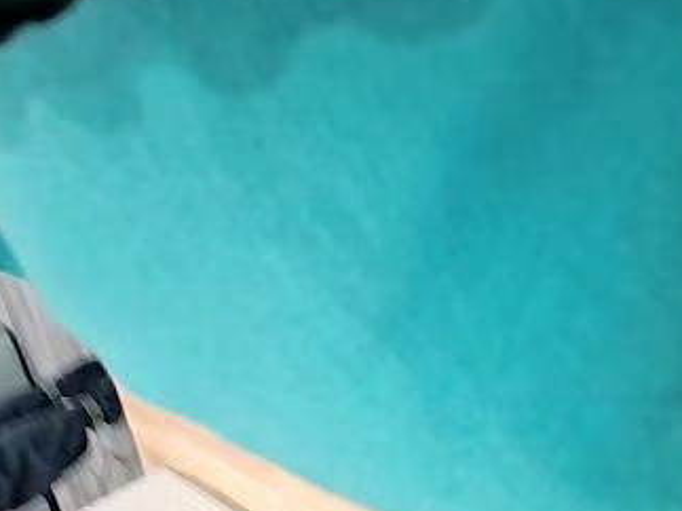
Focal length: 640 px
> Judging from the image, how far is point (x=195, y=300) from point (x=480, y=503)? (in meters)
0.044
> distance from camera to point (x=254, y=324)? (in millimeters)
84
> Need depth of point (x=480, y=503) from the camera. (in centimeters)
7.8
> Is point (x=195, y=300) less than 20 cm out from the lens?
yes
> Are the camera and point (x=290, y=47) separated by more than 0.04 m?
yes
